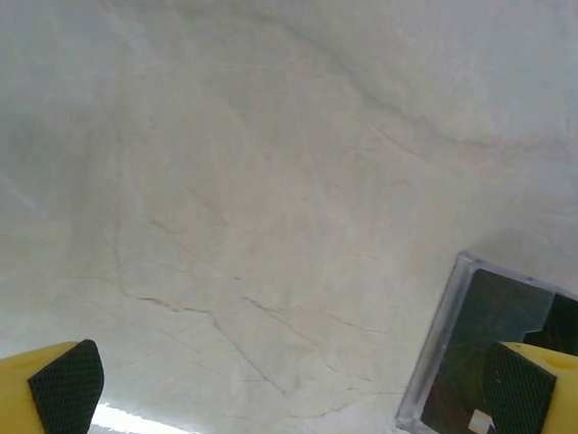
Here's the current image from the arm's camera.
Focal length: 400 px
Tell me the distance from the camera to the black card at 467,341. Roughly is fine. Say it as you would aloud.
Twenty-two centimetres.
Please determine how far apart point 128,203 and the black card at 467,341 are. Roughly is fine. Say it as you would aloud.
Nineteen centimetres.
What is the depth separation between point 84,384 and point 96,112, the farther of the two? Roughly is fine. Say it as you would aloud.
Four centimetres.
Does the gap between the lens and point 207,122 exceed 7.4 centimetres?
Yep.
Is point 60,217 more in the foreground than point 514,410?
Nope.
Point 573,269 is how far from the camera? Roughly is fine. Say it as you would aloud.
Thirty centimetres.
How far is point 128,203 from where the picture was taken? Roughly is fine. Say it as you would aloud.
Fourteen centimetres.
